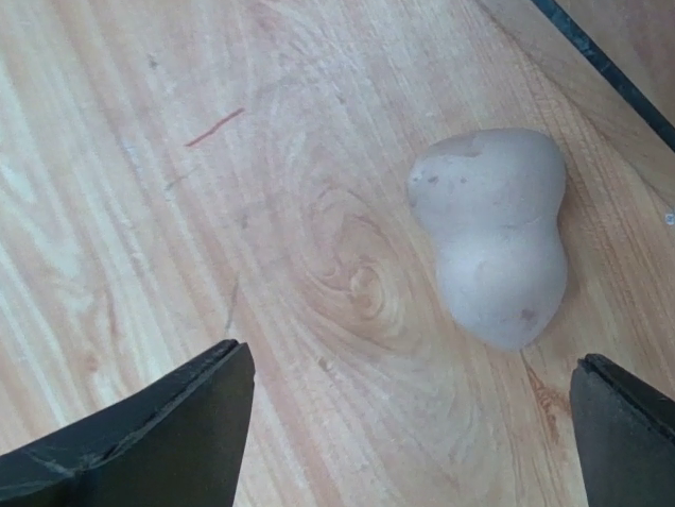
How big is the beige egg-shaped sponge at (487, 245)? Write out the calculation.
Actual span ≈ 5.6 cm
Edge pixels: (486, 130), (488, 344)
Span in the image = √((488 - 486)² + (344 - 130)²) = 214 px
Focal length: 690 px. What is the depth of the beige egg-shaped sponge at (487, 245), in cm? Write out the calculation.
Distance from the camera = focal length · actual span / span in the image = 690 · 5.6 / 214 = 18.1 cm
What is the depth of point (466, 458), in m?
0.203
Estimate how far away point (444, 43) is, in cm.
18.3
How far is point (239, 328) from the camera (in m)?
0.206
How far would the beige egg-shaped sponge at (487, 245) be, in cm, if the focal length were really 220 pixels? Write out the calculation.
Distance from the camera = focal length · actual span / span in the image = 220 · 5.6 / 214 = 5.8 cm
